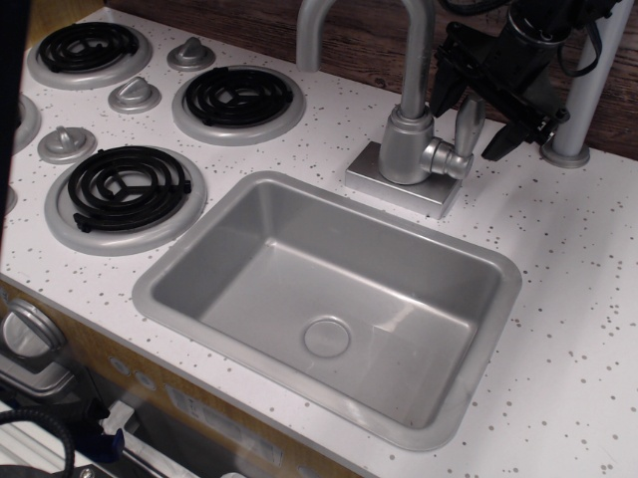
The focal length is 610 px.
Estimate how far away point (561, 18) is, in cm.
34.8
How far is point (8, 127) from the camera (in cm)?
13.8
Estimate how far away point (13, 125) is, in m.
0.14
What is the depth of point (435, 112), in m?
0.46
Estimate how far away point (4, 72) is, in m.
0.13
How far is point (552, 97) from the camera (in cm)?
40.2
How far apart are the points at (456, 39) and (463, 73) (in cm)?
2.6
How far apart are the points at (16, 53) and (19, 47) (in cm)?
0.1
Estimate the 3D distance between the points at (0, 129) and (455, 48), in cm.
34.7
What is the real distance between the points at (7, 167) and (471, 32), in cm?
34.9
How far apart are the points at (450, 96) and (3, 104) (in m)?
0.37
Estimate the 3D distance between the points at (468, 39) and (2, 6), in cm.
34.4
